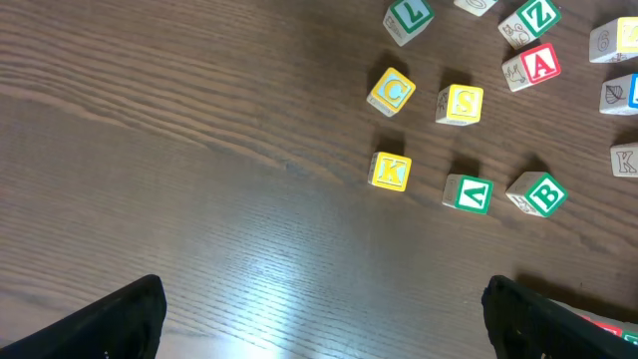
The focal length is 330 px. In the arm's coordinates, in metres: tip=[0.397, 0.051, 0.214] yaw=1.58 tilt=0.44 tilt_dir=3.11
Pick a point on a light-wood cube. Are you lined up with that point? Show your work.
Light-wood cube: at (532, 68)
Spot straight below the gripper: (316, 210)
Gap right in the image ≈ 0.189 m
Gap up in the image ≈ 0.129 m
Image right, in the arm's axes = (cos(yaw), sin(yaw)) = (cos(1.58), sin(1.58)) = (-0.009, 1.000)
Image up, in the arm's axes = (-sin(yaw), cos(yaw)) = (-1.000, -0.009)
Move = gap right × image right + gap up × image up = 0.189 × (-0.009, 1.000) + 0.129 × (-1.000, -0.009) = (-0.131, 0.188) m
Target = tip + move = (0.397, 0.051) + (-0.131, 0.188) = (0.266, 0.239) m
Distance to move = √((-0.131)² + 0.188²) = 0.229 m
Lined up (within 0.02 m)? 0.229 ≥ 0.02, so no
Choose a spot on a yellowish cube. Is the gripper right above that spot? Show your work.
Yellowish cube: at (391, 166)
Spot straight below the gripper: (316, 210)
Gap right in the image ≈ 0.065 m
Gap up in the image ≈ 0.042 m
Image right, in the arm's axes = (cos(yaw), sin(yaw)) = (cos(1.58), sin(1.58)) = (-0.009, 1.000)
Image up, in the arm's axes = (-sin(yaw), cos(yaw)) = (-1.000, -0.009)
Move = gap right × image right + gap up × image up = 0.065 × (-0.009, 1.000) + 0.042 × (-1.000, -0.009) = (-0.043, 0.065) m
Target = tip + move = (0.397, 0.051) + (-0.043, 0.065) = (0.354, 0.116) m
Distance to move = √((-0.043)² + 0.065²) = 0.078 m
Lined up (within 0.02 m)? 0.078 ≥ 0.02, so no
